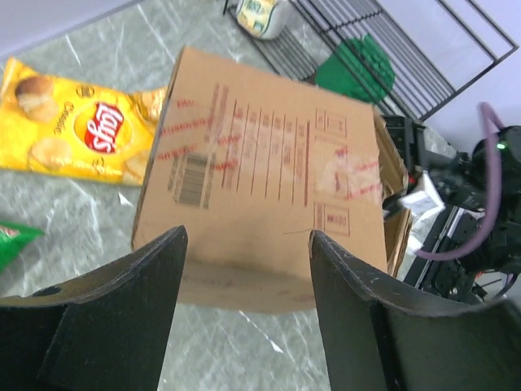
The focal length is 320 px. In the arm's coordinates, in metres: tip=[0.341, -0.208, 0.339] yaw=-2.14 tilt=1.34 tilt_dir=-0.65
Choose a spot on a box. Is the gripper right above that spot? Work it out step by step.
Box: at (264, 158)
Where the gripper would land: (221, 265)
Gap right in the image ≈ 0.026 m
Gap up in the image ≈ 0.081 m
Image right, in the arm's axes = (cos(yaw), sin(yaw)) = (cos(-2.14), sin(-2.14)) = (-0.539, -0.842)
Image up, in the arm's axes = (-sin(yaw), cos(yaw)) = (0.842, -0.539)
Move = gap right * image right + gap up * image up = 0.026 * (-0.539, -0.842) + 0.081 * (0.842, -0.539) = (0.054, -0.066) m
Target = tip + move = (0.341, -0.208) + (0.054, -0.066) = (0.395, -0.274) m
Length of the move = sqrt(0.054^2 + (-0.066)^2) = 0.085 m
Lined up (within 0.02 m)? 0.085 >= 0.02, so no
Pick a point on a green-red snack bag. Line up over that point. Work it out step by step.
Green-red snack bag: at (15, 235)
Where the gripper would land: (221, 265)
Gap right in the image ≈ -0.190 m
Gap up in the image ≈ 0.055 m
Image right, in the arm's axes = (cos(yaw), sin(yaw)) = (cos(-2.14), sin(-2.14)) = (-0.539, -0.842)
Image up, in the arm's axes = (-sin(yaw), cos(yaw)) = (0.842, -0.539)
Move = gap right * image right + gap up * image up = -0.190 * (-0.539, -0.842) + 0.055 * (0.842, -0.539) = (0.149, 0.130) m
Target = tip + move = (0.341, -0.208) + (0.149, 0.130) = (0.490, -0.078) m
Length of the move = sqrt(0.149^2 + 0.130^2) = 0.198 m
Already lined up (within 0.02 m)? 0.198 >= 0.02, so no
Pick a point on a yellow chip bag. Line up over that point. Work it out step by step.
Yellow chip bag: at (67, 128)
Where the gripper would land: (221, 265)
Gap right in the image ≈ -0.189 m
Gap up in the image ≈ 0.225 m
Image right, in the arm's axes = (cos(yaw), sin(yaw)) = (cos(-2.14), sin(-2.14)) = (-0.539, -0.842)
Image up, in the arm's axes = (-sin(yaw), cos(yaw)) = (0.842, -0.539)
Move = gap right * image right + gap up * image up = -0.189 * (-0.539, -0.842) + 0.225 * (0.842, -0.539) = (0.291, 0.038) m
Target = tip + move = (0.341, -0.208) + (0.291, 0.038) = (0.632, -0.170) m
Length of the move = sqrt(0.291^2 + 0.038^2) = 0.293 m
Already lined up (within 0.02 m)? 0.293 >= 0.02, so no
